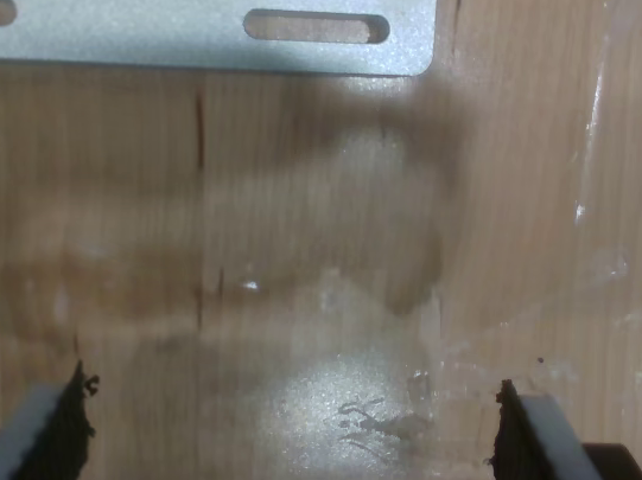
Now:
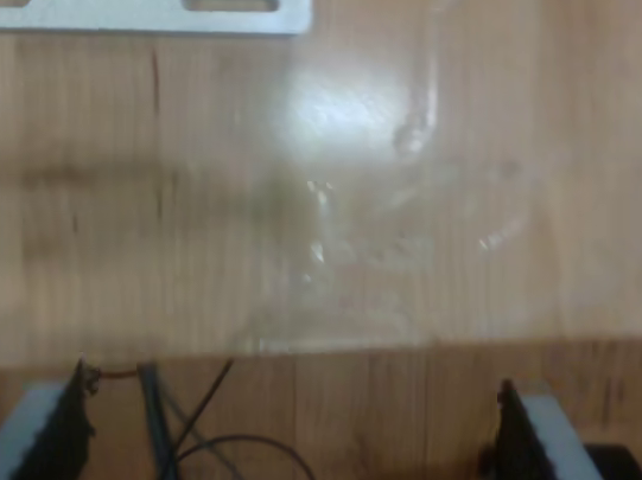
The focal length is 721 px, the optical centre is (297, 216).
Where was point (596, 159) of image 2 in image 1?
out of view
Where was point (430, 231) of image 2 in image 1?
[576, 354]
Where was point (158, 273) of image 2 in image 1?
[191, 408]
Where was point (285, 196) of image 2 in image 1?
[376, 302]
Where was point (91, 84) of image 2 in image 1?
[106, 141]
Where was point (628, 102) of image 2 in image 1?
out of view
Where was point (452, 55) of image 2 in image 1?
[627, 107]
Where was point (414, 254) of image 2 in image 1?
[552, 385]
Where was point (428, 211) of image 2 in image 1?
[576, 327]
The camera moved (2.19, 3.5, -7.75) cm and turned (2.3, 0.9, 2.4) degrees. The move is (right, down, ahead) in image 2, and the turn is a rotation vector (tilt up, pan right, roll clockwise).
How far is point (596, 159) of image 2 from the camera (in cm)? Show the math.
Match in image 1: out of view, so can't triangulate
Estimated depth ≈ 27.1 cm
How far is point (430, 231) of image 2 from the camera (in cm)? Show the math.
Match in image 1: (576, 354)
Lens distortion: small
With the camera's turn undone = (576, 354) rotated by (-2.3, -0.9, -2.4) degrees = (571, 372)
Parallax in x = 571 − 430 = 141 px
Pixels from centre = 571 − 297 = 274 px
Depth = (focal length × move right − pixels from centre × move ahead) / parallax = (721 × 2.19 − 274 × (-7.75)) / 141 = (1578.99 − (-2123.5)) / 141 = 3702.49 / 141 = 26.3 cm
